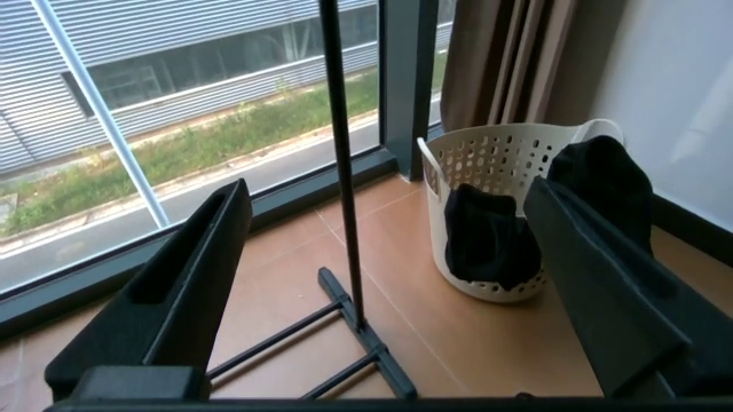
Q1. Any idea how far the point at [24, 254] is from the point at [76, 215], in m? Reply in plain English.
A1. The real-world distance between the point at [24, 254] and the point at [76, 215] is approximately 0.159 m.

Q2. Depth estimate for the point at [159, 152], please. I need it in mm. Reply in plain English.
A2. The point at [159, 152] lies at roughly 1108 mm from the camera.

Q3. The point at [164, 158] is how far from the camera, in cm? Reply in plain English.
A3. The point at [164, 158] has a depth from the camera of 112.1 cm.

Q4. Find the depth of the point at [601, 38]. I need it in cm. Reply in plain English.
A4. Along the camera's viewing axis, the point at [601, 38] is 112.4 cm out.

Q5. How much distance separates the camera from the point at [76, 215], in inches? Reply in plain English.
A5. Looking through the camera, the point at [76, 215] is about 41.1 in away.

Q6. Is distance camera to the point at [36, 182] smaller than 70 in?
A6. yes

